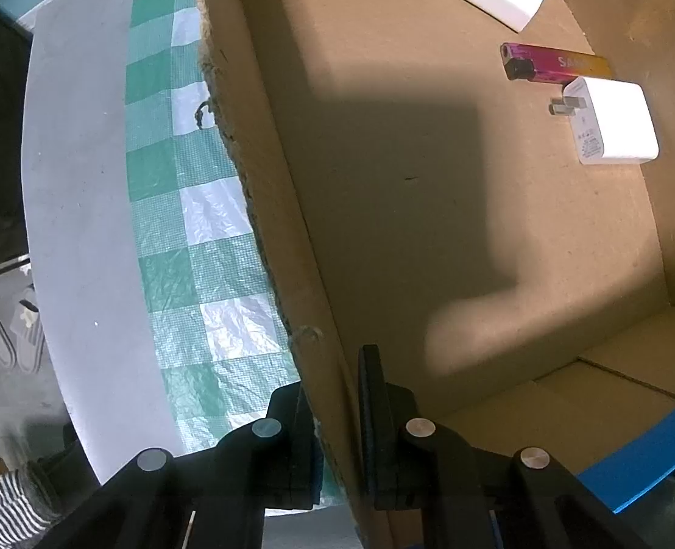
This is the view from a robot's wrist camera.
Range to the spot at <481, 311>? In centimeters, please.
17.9

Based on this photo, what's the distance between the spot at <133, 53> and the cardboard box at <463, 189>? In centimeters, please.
21.0

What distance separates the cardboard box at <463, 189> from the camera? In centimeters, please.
17.7

